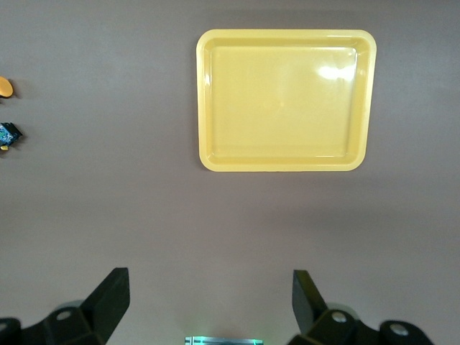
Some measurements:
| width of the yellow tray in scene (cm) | 33.5 |
